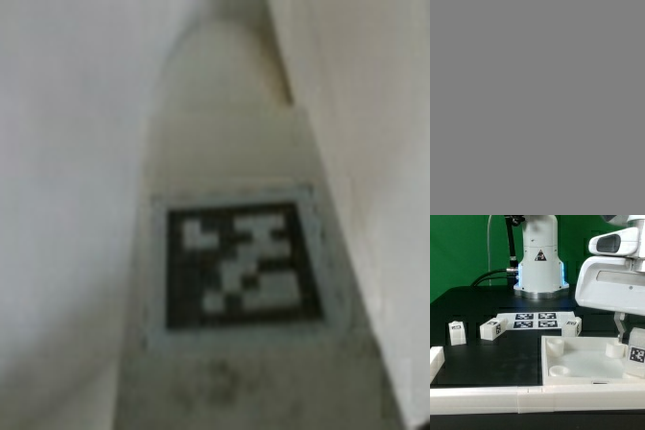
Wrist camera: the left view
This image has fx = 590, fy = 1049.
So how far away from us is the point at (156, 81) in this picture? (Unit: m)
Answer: approximately 0.140 m
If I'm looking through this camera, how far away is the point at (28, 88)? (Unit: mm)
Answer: approximately 143 mm
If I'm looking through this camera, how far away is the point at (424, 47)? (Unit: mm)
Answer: approximately 110 mm
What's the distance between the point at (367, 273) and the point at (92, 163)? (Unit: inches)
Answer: approximately 2.7 in
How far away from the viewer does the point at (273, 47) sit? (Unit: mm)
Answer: approximately 135 mm
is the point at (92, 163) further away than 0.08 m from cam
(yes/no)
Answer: yes
